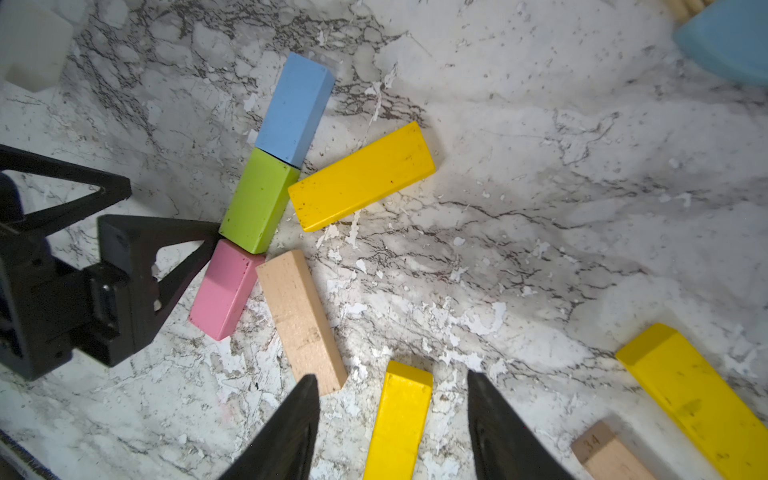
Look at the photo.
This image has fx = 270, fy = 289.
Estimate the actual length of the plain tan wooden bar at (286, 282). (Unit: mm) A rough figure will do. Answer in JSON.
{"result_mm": 90}
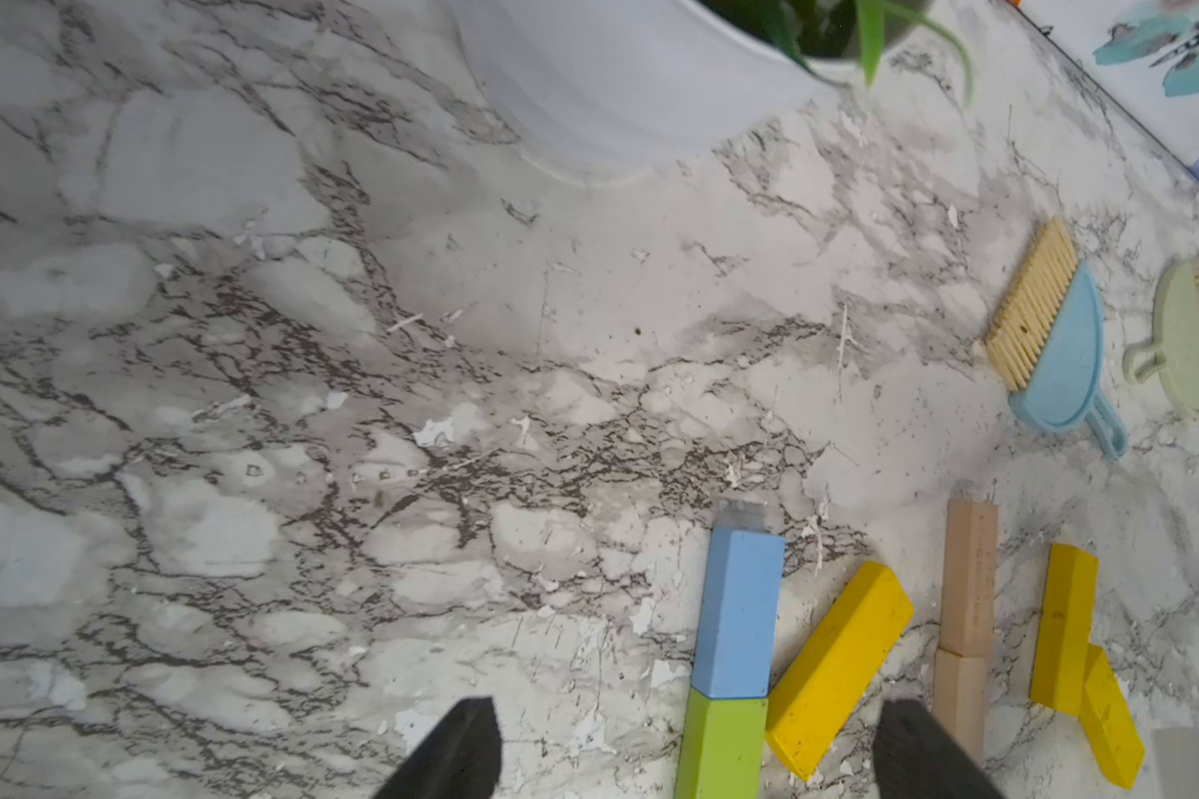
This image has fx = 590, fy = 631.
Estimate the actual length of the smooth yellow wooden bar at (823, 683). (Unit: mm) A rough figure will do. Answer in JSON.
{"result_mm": 92}
